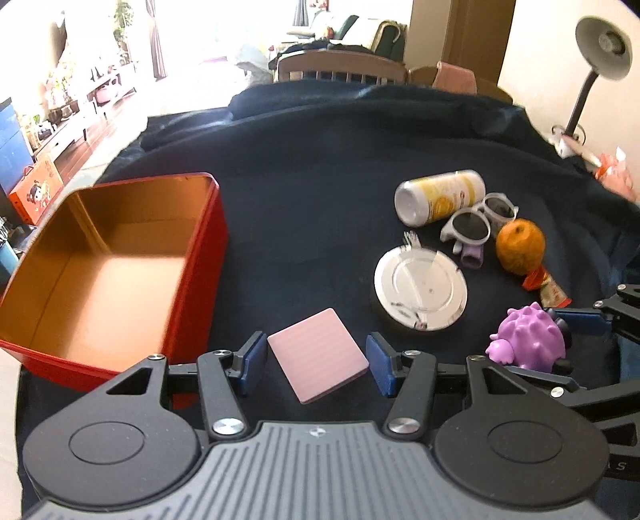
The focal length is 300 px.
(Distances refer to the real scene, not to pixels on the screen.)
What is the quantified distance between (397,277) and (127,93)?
15.061 ft

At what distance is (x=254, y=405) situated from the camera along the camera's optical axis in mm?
180

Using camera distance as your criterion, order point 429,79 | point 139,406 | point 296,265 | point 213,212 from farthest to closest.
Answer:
point 429,79 > point 296,265 > point 213,212 > point 139,406

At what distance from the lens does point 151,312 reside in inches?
8.71

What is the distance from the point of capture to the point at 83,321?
0.680ft

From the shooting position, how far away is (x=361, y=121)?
0.386m

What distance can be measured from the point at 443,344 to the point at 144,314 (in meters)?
0.242

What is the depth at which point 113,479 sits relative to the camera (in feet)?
0.121

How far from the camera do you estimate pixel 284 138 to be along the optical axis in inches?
14.35

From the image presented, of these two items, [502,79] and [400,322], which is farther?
[502,79]

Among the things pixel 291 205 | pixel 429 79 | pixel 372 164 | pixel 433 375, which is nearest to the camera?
pixel 433 375

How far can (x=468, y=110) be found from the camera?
0.421 m

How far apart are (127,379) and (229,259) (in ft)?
0.629

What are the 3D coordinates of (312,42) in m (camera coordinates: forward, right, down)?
(1.844, -0.035, -1.739)

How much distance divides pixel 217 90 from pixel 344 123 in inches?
128.60

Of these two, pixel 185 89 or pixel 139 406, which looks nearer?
pixel 139 406

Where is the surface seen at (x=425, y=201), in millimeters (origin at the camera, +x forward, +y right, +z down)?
(268, 103, -63)

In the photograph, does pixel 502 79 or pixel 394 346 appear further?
pixel 502 79

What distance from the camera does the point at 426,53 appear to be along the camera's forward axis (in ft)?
5.375

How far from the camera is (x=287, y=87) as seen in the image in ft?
1.495

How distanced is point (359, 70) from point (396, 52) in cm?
118.5

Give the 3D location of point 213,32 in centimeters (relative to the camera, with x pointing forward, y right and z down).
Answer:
(313.6, -148.9, -339.0)

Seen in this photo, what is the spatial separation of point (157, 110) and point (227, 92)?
807mm
